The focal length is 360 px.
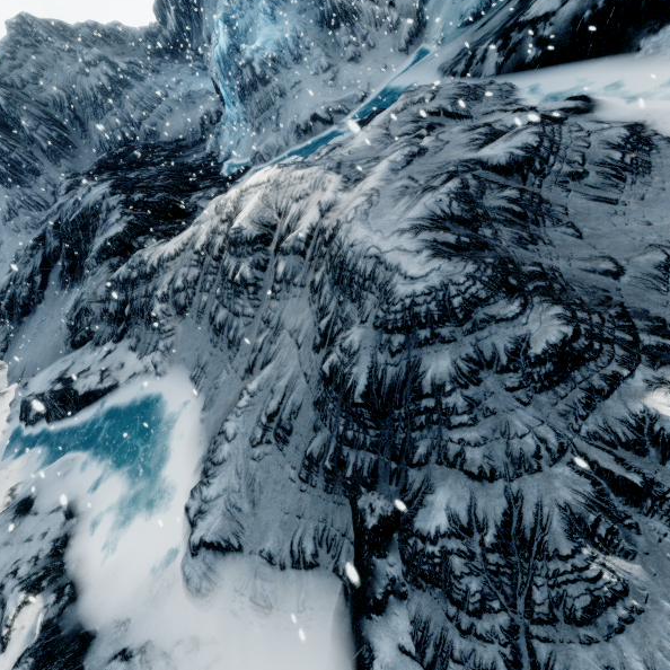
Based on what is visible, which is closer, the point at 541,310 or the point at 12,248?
the point at 541,310

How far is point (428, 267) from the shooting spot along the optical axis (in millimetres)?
2874

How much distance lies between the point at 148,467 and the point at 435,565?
17.2ft

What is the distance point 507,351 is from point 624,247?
1695 millimetres

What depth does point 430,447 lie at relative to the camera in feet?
8.87

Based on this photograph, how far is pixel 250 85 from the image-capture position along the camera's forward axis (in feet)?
43.4

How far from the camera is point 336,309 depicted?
12.5 feet

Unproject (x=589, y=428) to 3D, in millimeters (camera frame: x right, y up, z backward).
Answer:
(1619, -590, -2313)

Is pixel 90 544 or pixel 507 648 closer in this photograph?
pixel 507 648

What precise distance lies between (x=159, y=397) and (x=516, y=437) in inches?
255

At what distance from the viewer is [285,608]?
3.33 m

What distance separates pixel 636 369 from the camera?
236 cm

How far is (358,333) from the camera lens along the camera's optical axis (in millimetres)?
3282

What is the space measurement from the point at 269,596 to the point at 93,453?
537 centimetres

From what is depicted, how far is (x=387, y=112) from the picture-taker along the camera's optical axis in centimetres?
754

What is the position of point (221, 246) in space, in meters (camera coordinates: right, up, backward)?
(-2.20, 1.73, -6.97)

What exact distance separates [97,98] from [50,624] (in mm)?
29351

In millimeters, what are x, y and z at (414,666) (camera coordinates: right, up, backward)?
(540, -2243, -2508)

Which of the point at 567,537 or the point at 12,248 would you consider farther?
the point at 12,248

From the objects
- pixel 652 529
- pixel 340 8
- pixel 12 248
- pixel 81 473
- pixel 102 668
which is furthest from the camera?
pixel 12 248

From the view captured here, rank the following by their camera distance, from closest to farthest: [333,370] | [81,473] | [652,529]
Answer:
1. [652,529]
2. [333,370]
3. [81,473]

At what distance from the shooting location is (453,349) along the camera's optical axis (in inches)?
106

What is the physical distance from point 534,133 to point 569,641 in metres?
4.51
